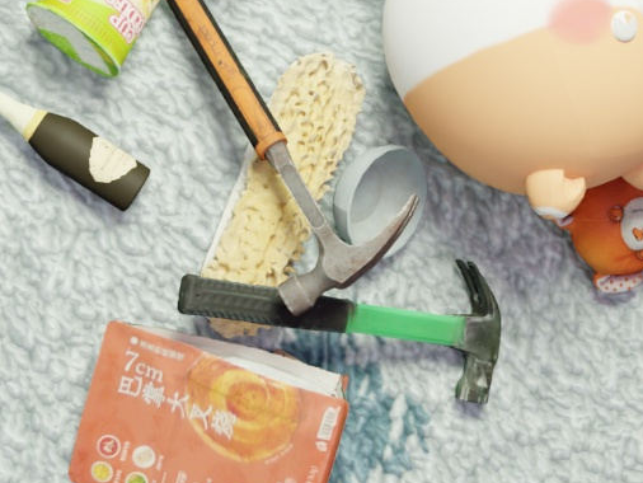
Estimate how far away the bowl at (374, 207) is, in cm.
105.8
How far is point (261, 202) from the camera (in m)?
1.02
